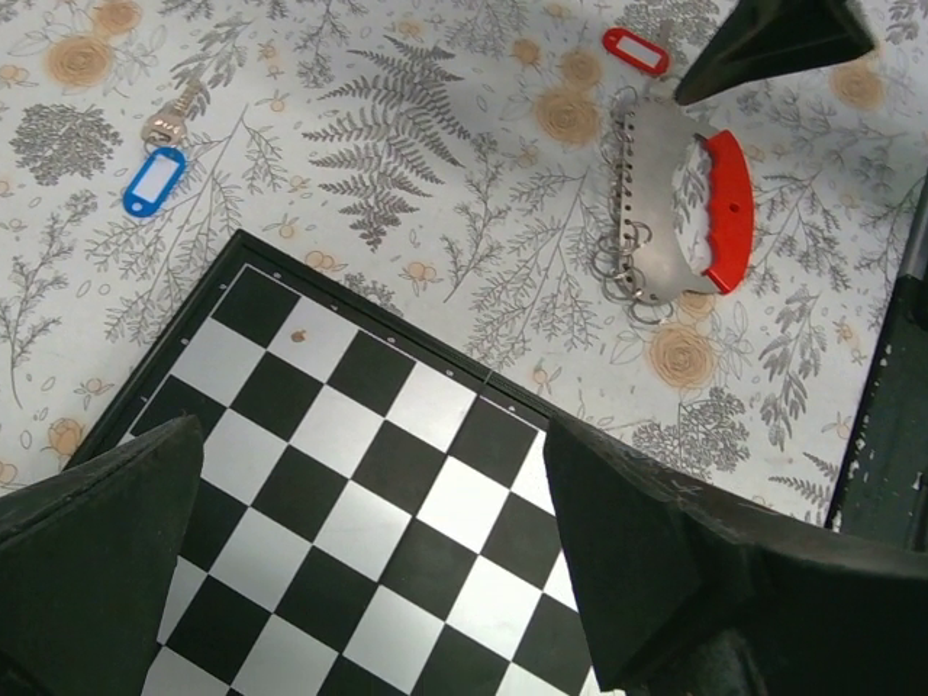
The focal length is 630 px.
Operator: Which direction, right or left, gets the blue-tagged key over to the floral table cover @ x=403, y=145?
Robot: Right.
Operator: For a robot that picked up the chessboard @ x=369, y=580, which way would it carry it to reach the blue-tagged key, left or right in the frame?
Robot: Left.
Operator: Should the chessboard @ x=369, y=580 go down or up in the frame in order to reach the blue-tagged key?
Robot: Up.
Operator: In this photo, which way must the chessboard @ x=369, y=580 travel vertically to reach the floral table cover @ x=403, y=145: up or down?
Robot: Up.
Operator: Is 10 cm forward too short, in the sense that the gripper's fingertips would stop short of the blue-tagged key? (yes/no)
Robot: Yes.
